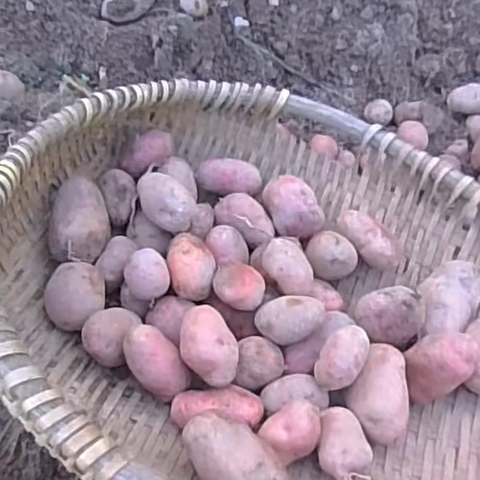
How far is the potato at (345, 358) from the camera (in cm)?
48.0
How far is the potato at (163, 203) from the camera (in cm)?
56.0
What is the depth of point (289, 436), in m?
0.437
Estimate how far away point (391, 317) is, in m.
0.487
